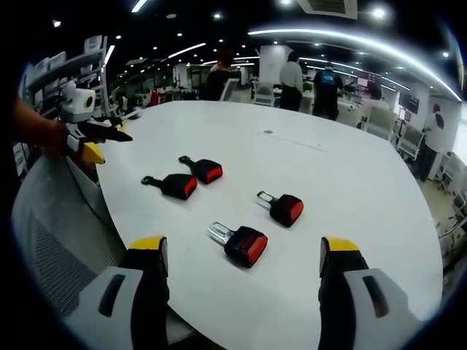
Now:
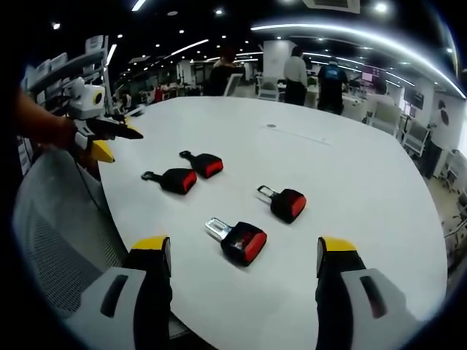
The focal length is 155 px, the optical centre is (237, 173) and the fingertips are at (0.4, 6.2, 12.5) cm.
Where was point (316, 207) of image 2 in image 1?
[313, 211]
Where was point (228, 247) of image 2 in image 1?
[231, 250]
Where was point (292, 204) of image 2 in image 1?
[291, 209]
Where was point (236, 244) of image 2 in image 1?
[239, 247]
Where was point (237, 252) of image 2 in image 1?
[240, 255]
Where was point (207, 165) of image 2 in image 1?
[207, 171]
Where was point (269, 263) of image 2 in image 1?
[271, 265]
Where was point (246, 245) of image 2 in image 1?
[249, 248]
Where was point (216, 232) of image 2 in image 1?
[218, 237]
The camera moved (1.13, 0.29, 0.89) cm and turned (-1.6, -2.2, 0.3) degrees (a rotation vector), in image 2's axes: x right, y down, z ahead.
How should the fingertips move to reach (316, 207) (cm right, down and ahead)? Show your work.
Match in image 1: (313, 211)
Lens distortion: too large to triangulate
Depth by eye ≈ 24.9 cm
Right of the camera ≈ 14.2 cm
Down from the camera ≈ 6.2 cm
Offset = (right, down, depth) - fingertips = (14.2, 6.2, 24.9) - (0.4, 6.2, 12.5) = (13.8, 0.0, 12.4) cm
Would the fingertips close on that exact spot? no
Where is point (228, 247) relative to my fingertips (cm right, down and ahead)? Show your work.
Match in image 1: (231, 250)
Lens distortion: small
Without the rotation = (231, 250) rotated by (1.6, 2.2, -0.3) degrees = (237, 245)
Disparity in x = 237 - 228 = 9 px, too small to triangulate
Depth by eye ≈ 17.5 cm
Right of the camera ≈ -1.1 cm
Down from the camera ≈ 9.2 cm
Offset = (right, down, depth) - fingertips = (-1.1, 9.2, 17.5) - (0.4, 6.2, 12.5) = (-1.5, 3.0, 5.0) cm
Would the fingertips close on that exact spot? no
